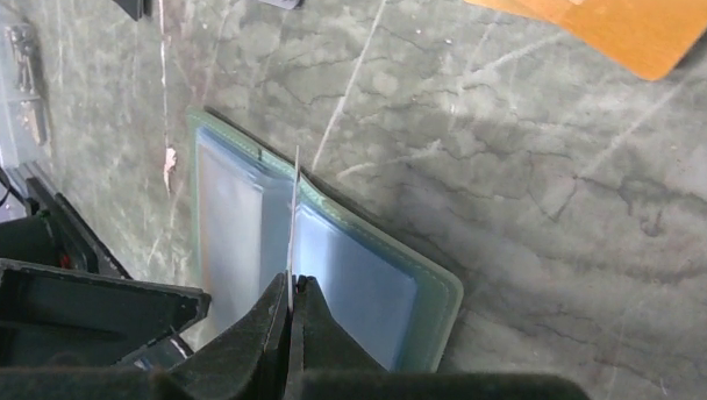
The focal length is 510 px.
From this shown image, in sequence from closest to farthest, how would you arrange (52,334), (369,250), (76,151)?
(369,250), (52,334), (76,151)

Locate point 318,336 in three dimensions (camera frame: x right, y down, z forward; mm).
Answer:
(-7, 26, 93)

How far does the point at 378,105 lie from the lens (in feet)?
0.53

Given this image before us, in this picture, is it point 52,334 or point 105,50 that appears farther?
point 105,50

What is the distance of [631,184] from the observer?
11.4 centimetres

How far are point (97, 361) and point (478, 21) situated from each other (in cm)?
19.0

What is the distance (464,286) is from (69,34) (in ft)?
1.16

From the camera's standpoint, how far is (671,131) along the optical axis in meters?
0.11

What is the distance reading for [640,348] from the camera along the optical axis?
12.0 cm

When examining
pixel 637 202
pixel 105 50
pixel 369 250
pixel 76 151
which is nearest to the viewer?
pixel 637 202

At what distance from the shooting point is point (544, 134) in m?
0.13

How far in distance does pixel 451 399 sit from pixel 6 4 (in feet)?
1.99

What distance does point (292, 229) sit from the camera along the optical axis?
0.613 ft

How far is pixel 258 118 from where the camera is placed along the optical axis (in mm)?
210

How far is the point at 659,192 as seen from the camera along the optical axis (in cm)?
11.1

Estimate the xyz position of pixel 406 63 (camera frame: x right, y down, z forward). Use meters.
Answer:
(0.015, -0.040, 0.150)

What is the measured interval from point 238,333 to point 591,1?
3.80 inches

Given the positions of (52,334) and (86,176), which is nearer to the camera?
(52,334)

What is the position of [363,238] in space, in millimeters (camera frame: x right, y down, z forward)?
(3, 13, 174)

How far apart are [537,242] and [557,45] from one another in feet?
0.16

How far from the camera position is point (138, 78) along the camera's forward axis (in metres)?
0.29

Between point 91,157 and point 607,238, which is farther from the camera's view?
point 91,157

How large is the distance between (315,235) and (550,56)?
0.10 metres
